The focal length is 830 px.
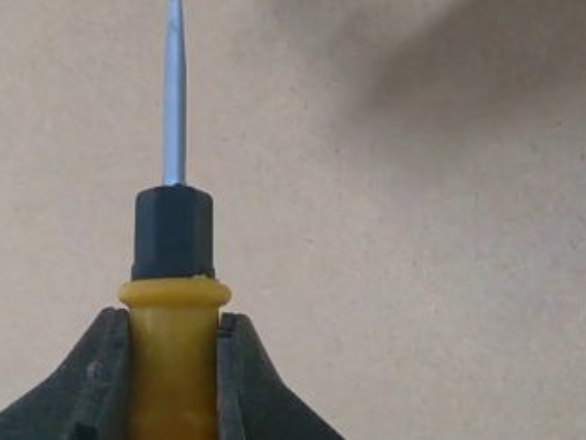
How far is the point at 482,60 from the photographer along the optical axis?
0.504ft

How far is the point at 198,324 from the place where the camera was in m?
0.125

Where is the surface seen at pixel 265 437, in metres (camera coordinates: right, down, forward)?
(-0.003, 0.023, 0.086)

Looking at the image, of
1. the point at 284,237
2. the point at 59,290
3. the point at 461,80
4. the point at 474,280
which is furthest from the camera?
the point at 59,290

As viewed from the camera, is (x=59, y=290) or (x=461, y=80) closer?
(x=461, y=80)

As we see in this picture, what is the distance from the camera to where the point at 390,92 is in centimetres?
16.7

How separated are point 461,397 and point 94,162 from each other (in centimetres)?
11.2

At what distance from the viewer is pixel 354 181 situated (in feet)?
0.602

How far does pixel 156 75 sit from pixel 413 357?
9.2 centimetres

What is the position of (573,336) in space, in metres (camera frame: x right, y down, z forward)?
(0.058, 0.024, 0.179)

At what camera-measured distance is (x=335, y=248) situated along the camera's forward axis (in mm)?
197

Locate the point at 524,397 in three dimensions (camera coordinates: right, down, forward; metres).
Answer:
(0.052, 0.041, 0.195)

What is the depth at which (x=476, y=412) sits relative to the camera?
0.206m

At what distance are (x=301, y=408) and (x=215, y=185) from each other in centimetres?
11.2

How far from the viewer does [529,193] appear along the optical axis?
0.542ft

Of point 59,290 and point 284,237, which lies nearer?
point 284,237

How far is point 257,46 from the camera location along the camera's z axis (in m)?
0.174

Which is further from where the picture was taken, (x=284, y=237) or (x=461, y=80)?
(x=284, y=237)

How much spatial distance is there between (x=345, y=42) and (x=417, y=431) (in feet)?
0.357

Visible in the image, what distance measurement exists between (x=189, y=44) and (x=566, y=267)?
91 millimetres

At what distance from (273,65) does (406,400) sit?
9.5 cm

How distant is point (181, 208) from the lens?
0.136 meters

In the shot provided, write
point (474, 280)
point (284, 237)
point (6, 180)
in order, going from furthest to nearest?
1. point (6, 180)
2. point (284, 237)
3. point (474, 280)
